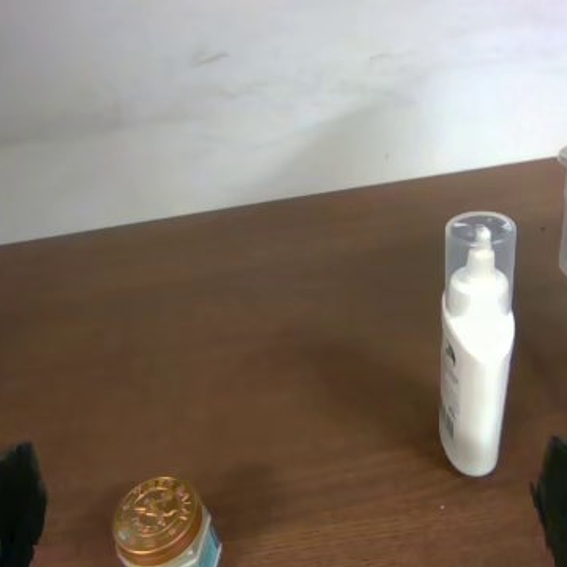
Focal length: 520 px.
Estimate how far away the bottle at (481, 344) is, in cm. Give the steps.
Real span: about 3.0 cm
Opposite edges: (443, 343), (512, 345)
Apparent span = sqrt((512 - 443)^2 + (345 - 343)^2) = 69 px
Depth = focal length * real span / apparent span = 520 * 3.0 / 69 = 22.6 cm
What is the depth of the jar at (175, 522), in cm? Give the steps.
Real span: about 4.2 cm
Opposite edges: (114, 522), (210, 522)
Apparent span = 210 - 114 = 96 px
Depth = focal length * real span / apparent span = 520 * 4.2 / 96 = 22.8 cm
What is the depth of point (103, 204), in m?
0.617
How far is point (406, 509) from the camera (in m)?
0.266
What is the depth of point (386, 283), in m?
0.445
